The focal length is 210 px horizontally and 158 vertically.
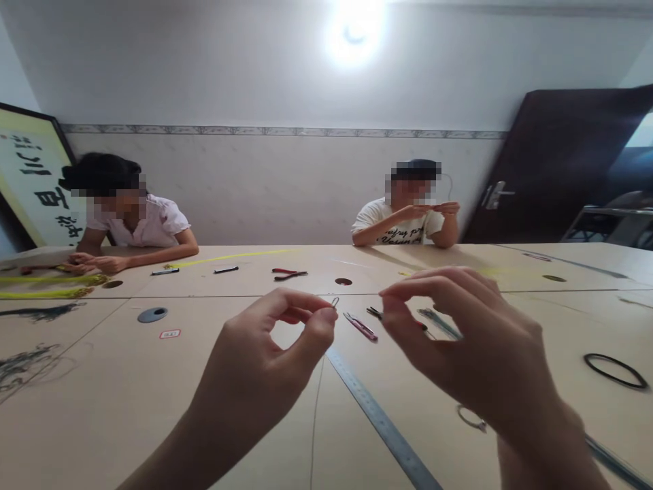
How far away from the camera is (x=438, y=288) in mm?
139

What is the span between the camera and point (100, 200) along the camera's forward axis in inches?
24.63

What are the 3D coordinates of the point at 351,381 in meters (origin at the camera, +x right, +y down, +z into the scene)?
(0.037, 0.290, 0.356)

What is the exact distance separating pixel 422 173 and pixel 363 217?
364mm

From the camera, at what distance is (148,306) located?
0.473 metres

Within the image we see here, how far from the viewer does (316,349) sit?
4.63 inches

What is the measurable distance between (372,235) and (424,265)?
0.270 metres

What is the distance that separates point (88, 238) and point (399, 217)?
1323mm

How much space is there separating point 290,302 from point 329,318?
0.027 metres

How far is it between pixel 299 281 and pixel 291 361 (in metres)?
0.584

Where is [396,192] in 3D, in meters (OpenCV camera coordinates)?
(0.325, -0.336, 1.137)

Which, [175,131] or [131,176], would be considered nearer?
[131,176]

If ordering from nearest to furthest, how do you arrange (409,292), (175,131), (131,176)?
1. (409,292)
2. (131,176)
3. (175,131)

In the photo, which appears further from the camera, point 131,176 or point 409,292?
point 131,176

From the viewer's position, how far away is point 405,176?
1.123 meters

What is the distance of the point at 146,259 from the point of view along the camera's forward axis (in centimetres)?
70.2

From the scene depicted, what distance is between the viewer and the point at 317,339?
12.0cm

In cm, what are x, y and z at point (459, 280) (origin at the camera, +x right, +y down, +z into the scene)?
(7.7, 2.8, 14.7)

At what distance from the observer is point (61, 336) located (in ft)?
1.132

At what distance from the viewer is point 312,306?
0.473 feet

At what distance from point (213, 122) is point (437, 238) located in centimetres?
185.5

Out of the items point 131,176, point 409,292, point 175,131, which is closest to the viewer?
point 409,292
